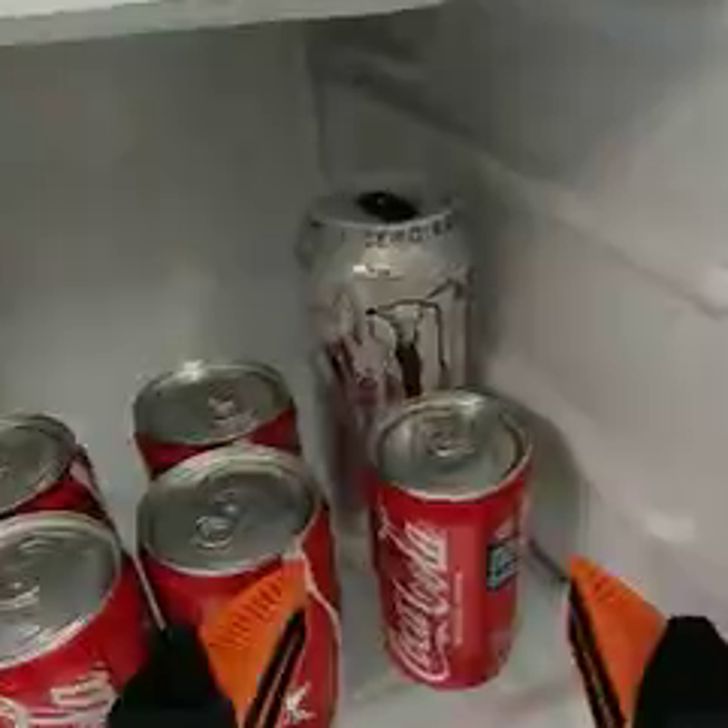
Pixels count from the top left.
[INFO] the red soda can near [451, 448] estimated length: 4.4 inches
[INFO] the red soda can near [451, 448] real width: 2.0 inches
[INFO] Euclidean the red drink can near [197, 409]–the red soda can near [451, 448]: 3.5 inches
